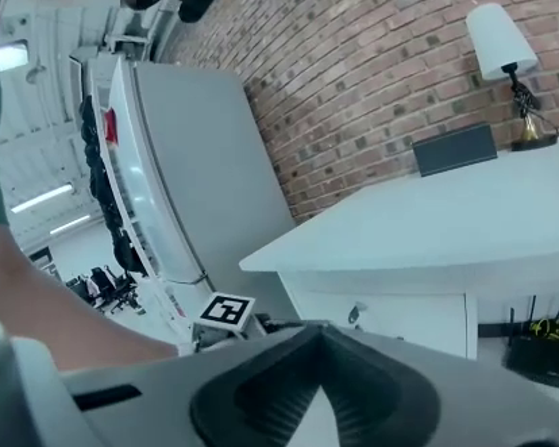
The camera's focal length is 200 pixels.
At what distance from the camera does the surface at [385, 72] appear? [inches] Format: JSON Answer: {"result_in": 21.1}
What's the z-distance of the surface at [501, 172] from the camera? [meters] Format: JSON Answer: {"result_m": 0.221}
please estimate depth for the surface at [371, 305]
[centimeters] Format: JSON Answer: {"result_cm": 26.6}
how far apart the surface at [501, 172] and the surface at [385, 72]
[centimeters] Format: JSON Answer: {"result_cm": 52.7}
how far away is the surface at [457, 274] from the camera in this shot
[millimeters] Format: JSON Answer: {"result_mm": 161}
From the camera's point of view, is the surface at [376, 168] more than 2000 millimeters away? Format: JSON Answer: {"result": false}
